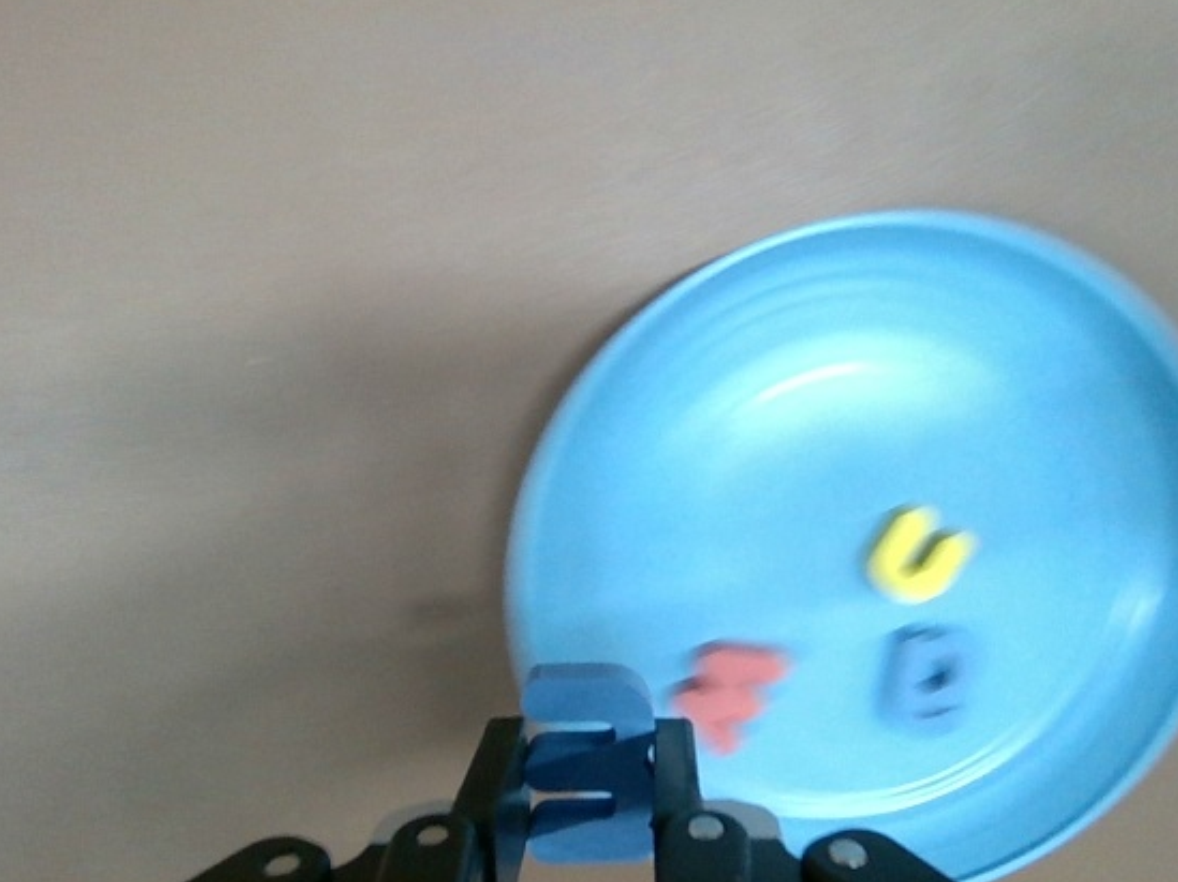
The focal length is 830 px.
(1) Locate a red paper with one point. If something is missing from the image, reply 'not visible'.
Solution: not visible
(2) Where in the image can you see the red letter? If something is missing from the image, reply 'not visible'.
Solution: (732, 689)
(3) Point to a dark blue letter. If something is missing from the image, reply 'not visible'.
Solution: (925, 672)
